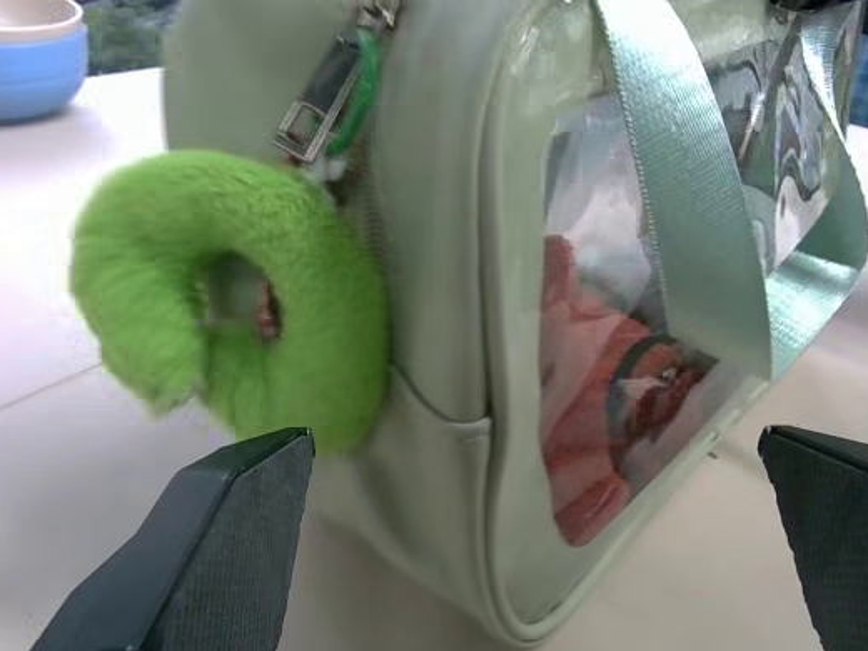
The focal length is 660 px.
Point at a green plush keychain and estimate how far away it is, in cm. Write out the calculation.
Pixel: (226, 286)
Edge pixels: (71, 266), (387, 323)
Size in the image = √((387 - 71)² + (323 - 266)²) = 321 px
Physical size ≈ 5.7 cm
Distance from the camera = focal length × physical size / size in the image = 660 × 5.7 / 321 = 11.7 cm
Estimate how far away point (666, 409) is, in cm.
18.8
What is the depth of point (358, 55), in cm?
11.0
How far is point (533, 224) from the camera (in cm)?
11.2
